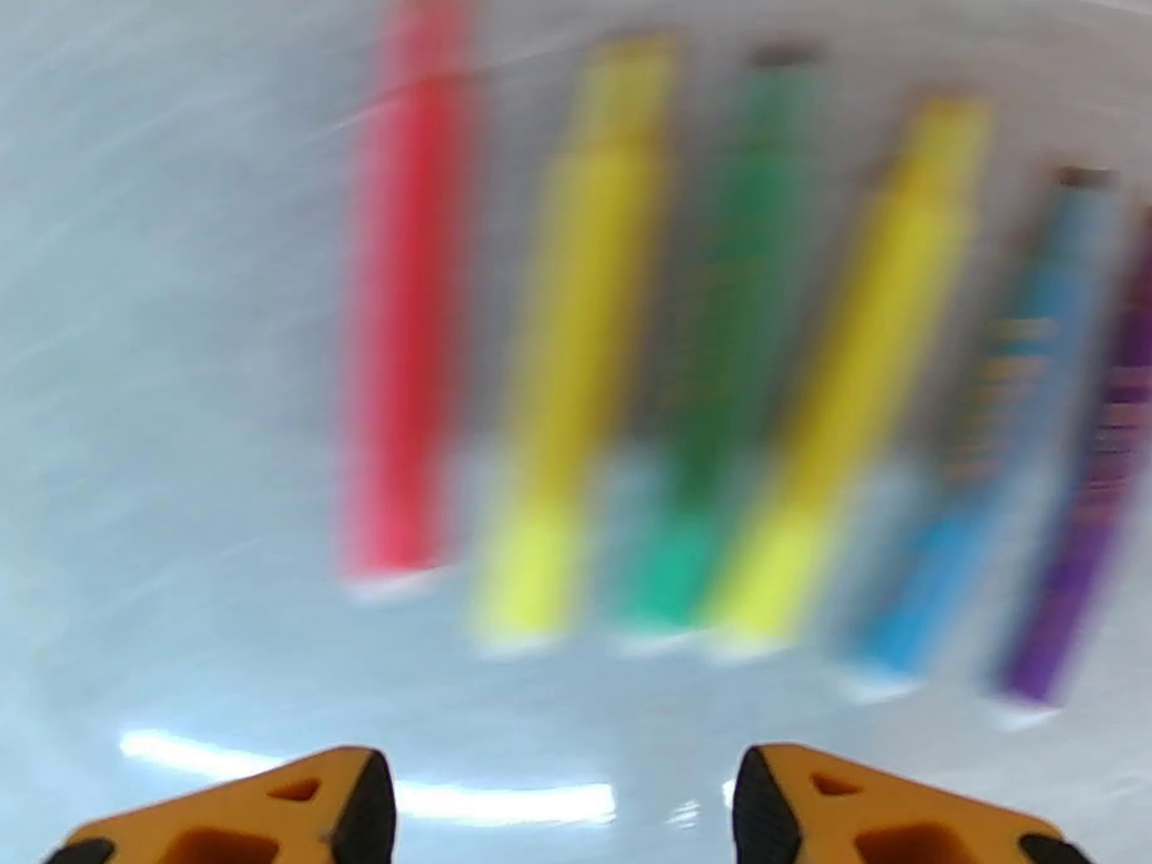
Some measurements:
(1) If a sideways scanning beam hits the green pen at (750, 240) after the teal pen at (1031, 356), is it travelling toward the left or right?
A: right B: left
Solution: B
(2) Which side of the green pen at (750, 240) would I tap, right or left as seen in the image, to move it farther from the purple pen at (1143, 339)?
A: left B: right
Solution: B
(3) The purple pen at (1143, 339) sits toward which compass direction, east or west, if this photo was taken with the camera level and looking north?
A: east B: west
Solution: A
